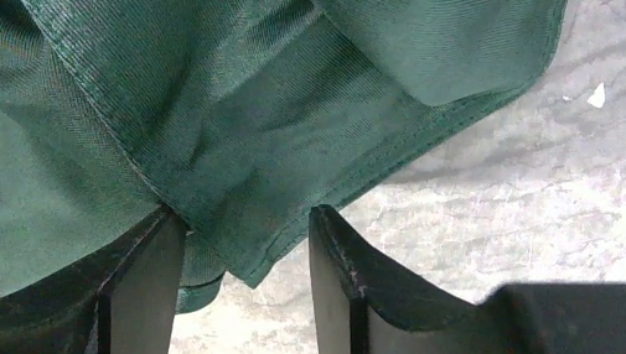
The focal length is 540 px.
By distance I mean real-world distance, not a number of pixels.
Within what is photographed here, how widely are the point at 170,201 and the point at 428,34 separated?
0.077 metres

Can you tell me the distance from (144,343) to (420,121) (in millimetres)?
93

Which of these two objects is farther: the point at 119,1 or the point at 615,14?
the point at 615,14

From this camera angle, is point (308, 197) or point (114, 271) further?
point (308, 197)

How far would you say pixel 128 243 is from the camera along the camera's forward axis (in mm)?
108

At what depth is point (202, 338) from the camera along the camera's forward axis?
0.198 metres

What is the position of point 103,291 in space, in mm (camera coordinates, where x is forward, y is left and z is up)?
(83, 33, -18)

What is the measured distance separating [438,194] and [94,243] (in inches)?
4.11

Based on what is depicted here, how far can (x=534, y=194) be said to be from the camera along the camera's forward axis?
16.8cm

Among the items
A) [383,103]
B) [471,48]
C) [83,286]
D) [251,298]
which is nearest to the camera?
[83,286]

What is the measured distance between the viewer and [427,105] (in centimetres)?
14.9

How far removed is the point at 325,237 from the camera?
0.113m

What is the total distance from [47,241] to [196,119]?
63 mm

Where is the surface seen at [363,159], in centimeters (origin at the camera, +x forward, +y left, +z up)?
(15.6, -1.4, 0.5)

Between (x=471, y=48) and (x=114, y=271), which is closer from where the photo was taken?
(x=114, y=271)

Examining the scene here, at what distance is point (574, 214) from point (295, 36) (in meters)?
0.103

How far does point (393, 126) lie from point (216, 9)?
0.059m

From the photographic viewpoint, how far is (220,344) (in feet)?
0.655

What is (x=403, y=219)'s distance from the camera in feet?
0.566

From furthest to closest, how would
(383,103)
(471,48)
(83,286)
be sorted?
1. (383,103)
2. (471,48)
3. (83,286)

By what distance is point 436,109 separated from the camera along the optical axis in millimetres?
149

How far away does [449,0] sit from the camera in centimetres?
11.1

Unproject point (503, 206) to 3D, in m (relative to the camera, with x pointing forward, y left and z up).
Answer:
(0.170, -0.058, -0.009)
